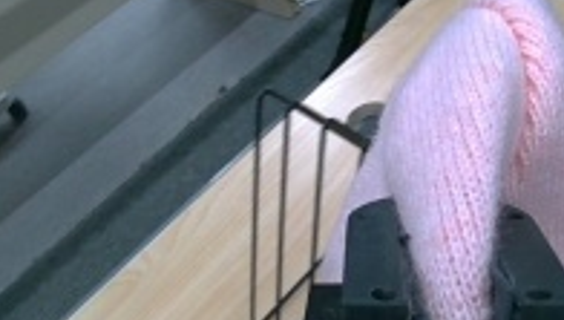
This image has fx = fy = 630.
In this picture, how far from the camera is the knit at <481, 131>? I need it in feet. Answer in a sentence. The camera's distance to the knit at <481, 131> comes out to 0.3 ft.
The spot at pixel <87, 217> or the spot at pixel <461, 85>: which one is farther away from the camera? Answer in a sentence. Comparing the spot at pixel <87, 217> with the spot at pixel <461, 85>, the object at greater depth is the spot at pixel <87, 217>.
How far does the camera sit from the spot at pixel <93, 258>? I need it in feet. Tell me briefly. The spot at pixel <93, 258> sits 4.8 ft from the camera.
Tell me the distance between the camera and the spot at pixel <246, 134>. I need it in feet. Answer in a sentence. The spot at pixel <246, 134> has a depth from the camera of 5.2 ft.
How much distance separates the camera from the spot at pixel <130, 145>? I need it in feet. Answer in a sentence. The spot at pixel <130, 145> lies at roughly 5.5 ft from the camera.
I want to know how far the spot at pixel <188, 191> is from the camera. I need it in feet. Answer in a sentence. The distance from the camera to the spot at pixel <188, 191> is 4.9 ft.
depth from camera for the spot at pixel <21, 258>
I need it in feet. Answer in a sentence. In camera coordinates, the spot at pixel <21, 258> has a depth of 5.0 ft.
